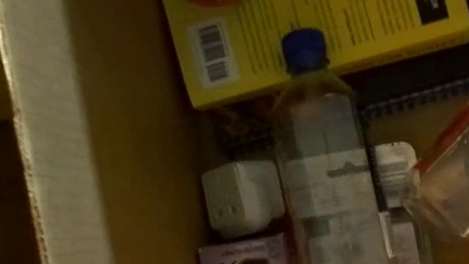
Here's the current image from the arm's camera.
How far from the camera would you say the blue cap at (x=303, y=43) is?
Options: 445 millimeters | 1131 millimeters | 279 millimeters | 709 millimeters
445 millimeters
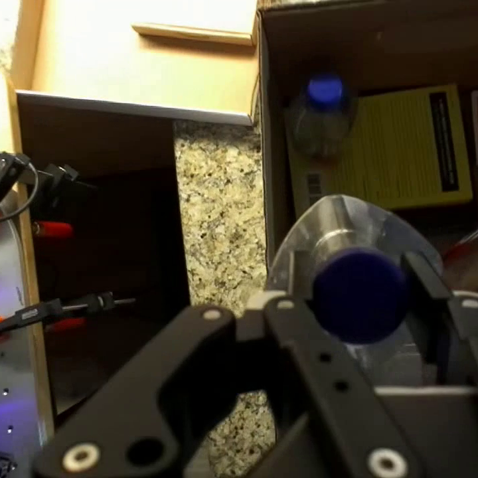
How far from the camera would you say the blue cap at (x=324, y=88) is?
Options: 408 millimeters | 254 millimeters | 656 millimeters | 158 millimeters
408 millimeters
